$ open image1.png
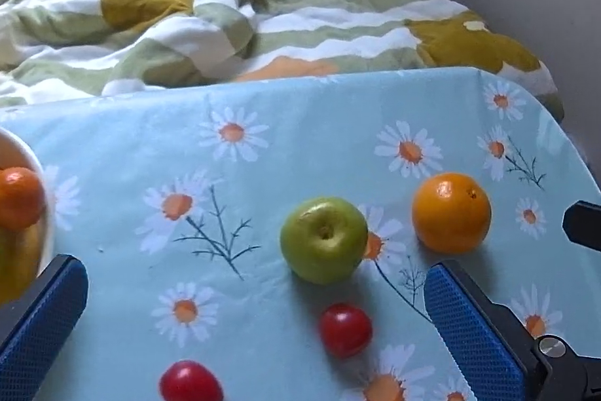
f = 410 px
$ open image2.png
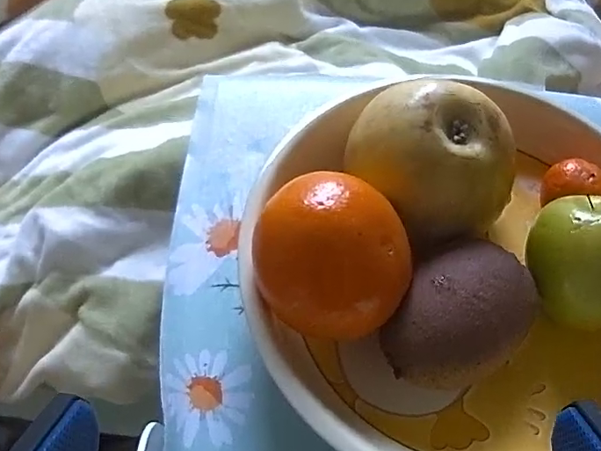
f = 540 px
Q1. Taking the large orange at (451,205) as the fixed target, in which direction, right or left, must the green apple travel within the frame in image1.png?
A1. Right

